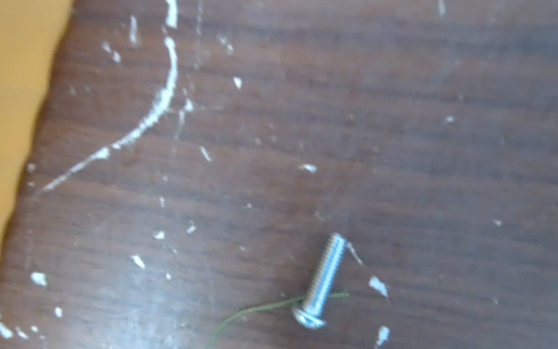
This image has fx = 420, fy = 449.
Tell me how far into the scene pixel (x=423, y=7) sits, measured from the camera. Answer in m. Answer in JSON. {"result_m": 0.109}
Camera-to-pixel (x=355, y=28) range? Answer in m. Answer in JSON. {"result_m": 0.109}
Let me know the depth of pixel (x=486, y=221). Answer in m. Answer in JSON. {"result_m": 0.114}
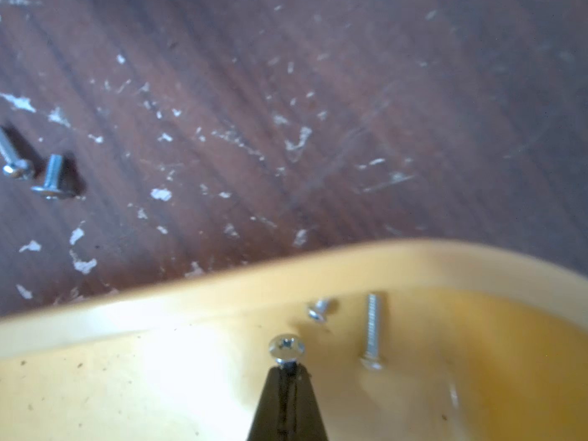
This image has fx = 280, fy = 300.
Tell me how far into the scene pixel (x=363, y=357) sits, measured from the camera. Answer in m. Answer in JSON. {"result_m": 0.101}
Camera-to-pixel (x=112, y=402) range? Answer in m. Answer in JSON. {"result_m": 0.106}
Let me know the depth of pixel (x=135, y=142). Answer in m. Answer in JSON. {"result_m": 0.103}
